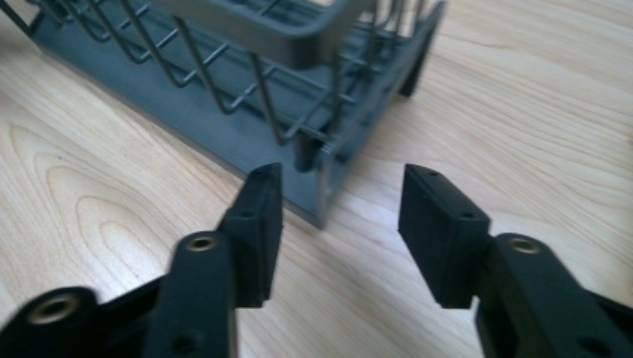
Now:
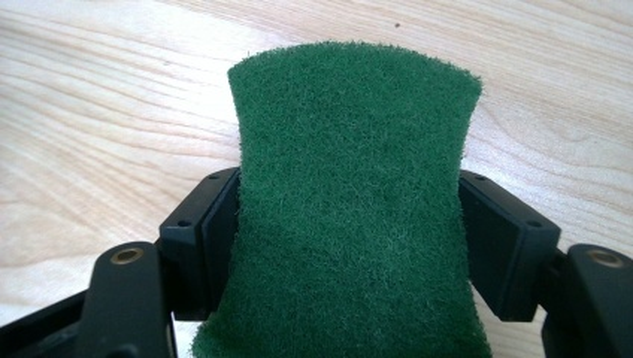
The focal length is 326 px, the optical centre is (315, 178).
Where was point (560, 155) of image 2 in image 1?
out of view
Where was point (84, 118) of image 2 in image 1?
[491, 119]
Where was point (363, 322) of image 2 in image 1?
out of view
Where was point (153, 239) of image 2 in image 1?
[559, 216]
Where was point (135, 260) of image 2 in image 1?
on the gripper
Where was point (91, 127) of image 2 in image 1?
[498, 126]
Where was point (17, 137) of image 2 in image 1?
[440, 119]
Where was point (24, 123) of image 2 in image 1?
[444, 111]
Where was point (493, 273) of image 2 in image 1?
on the gripper
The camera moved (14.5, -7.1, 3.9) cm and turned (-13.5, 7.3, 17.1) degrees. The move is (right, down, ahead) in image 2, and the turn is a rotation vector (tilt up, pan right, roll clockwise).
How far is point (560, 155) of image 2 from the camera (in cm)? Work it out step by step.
Same point in image 1: out of view, so can't triangulate
Estimated depth ≈ 11.9 cm
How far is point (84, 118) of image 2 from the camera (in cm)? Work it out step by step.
Same point in image 1: (491, 119)
Lens distortion: small
With the camera's turn undone = (491, 119) rotated by (13.5, -7.3, -17.1) degrees = (417, -5)
Parallax in x = 417 − 84 = 333 px
Pixels from centre = 417 − 315 = 102 px
Depth = (focal length × move right − pixels from centre × move ahead) ÷ parallax = (326 × 14.5 − 102 × 3.9) ÷ 333 = (4727 − 397.8) ÷ 333 = 4329.2 ÷ 333 = 13.0 cm
